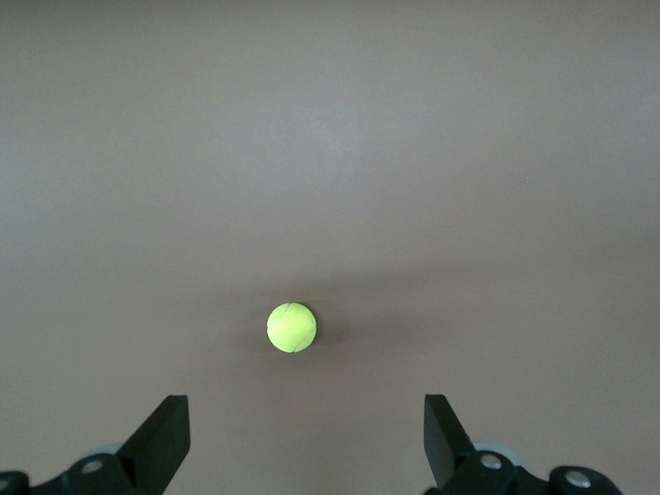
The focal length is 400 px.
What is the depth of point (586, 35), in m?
0.499
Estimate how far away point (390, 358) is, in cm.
56.3
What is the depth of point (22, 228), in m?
0.536
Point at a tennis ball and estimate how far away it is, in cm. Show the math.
Pixel: (292, 328)
Opposite edges: (266, 327), (317, 327)
Apparent size = 317 - 266 = 51 px
Physical size ~ 6.5 cm
Depth = focal length * physical size / apparent size = 400 * 6.5 / 51 = 51.0 cm
